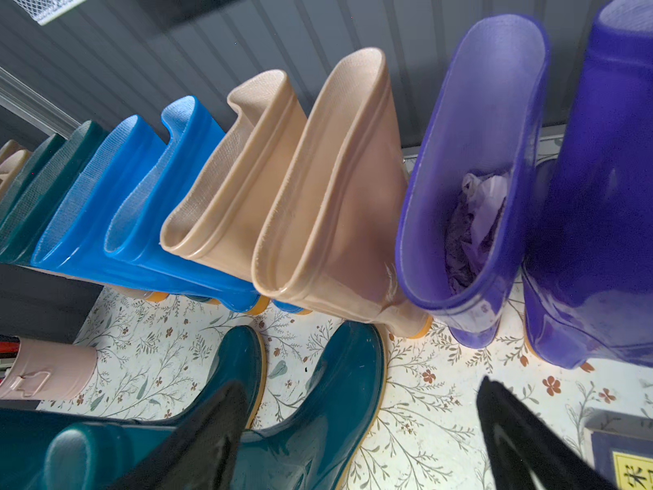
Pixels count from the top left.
Question: How far must the end effector move forward until its tips are level with the boot at (x=212, y=227)?
Answer: Looks like 4.0 inches.

Question: Find the gripper-frame vertical offset from the pointing axis to the boot at (x=212, y=227).
Answer: The boot at (x=212, y=227) is 0.5 inches up.

Question: Looking at the image, how far left or right of the fingertips is the boot at (x=212, y=227)?
Answer: Something like 4.0 inches to the left.

